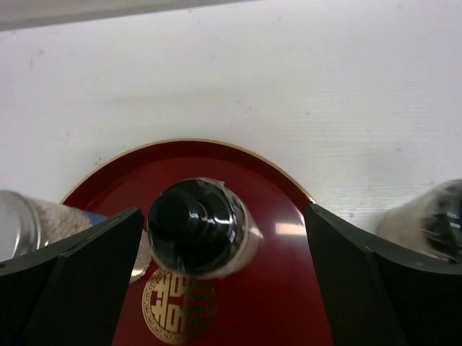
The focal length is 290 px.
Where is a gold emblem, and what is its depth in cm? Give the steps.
Pixel: (178, 303)
Edge pixels: (142, 299), (212, 318)
Size in the image = sqrt((212 - 142)**2 + (318 - 299)**2) = 73 px
Real size ~ 6.8 cm
Distance = focal length * real size / size in the image = 290 * 6.8 / 73 = 27.0 cm
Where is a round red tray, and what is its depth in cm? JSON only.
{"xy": [268, 304], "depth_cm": 24.5}
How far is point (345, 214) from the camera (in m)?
0.260
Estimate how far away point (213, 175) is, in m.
0.290
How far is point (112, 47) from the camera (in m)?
0.367
